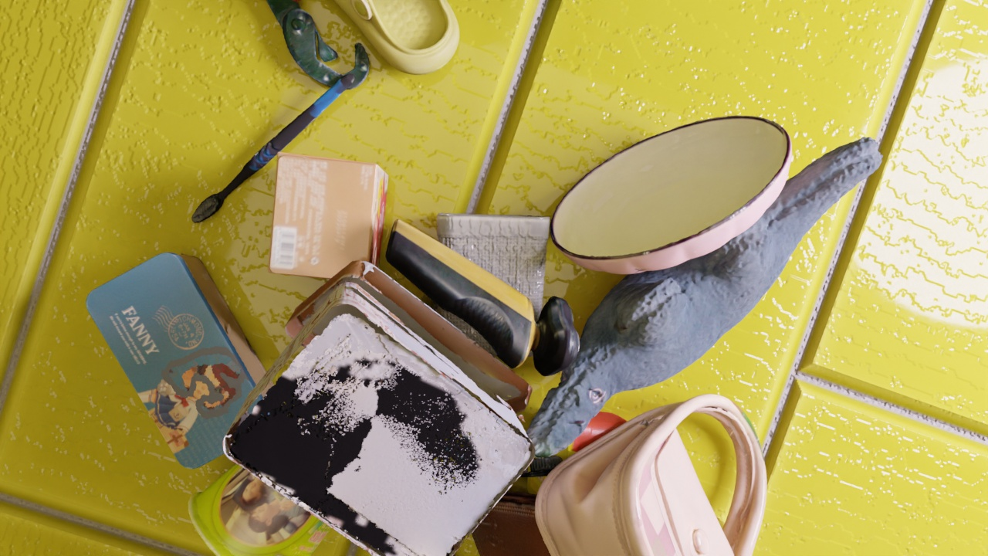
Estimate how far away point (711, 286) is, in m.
0.531
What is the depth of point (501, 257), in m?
0.551
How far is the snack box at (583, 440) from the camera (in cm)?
61.7
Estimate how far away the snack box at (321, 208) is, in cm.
58.0
